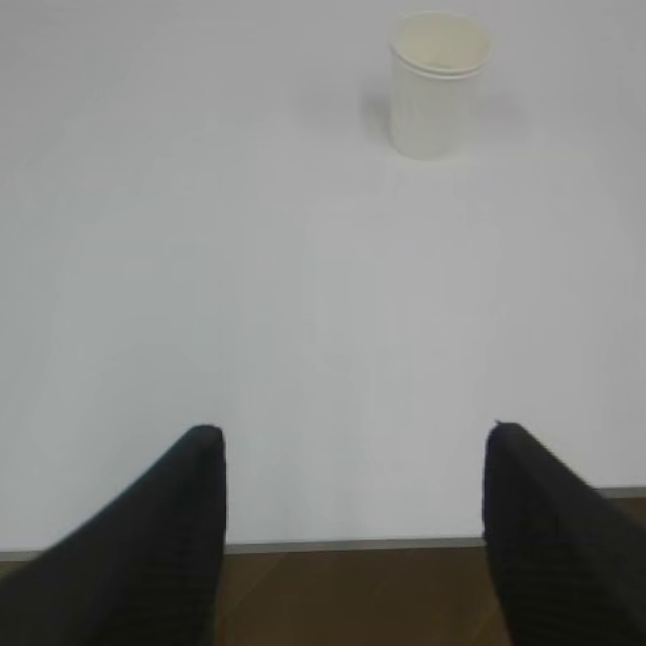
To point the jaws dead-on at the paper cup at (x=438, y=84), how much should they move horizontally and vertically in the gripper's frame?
Right by 6.0 cm and up by 4.8 cm

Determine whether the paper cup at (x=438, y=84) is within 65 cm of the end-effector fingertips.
Yes

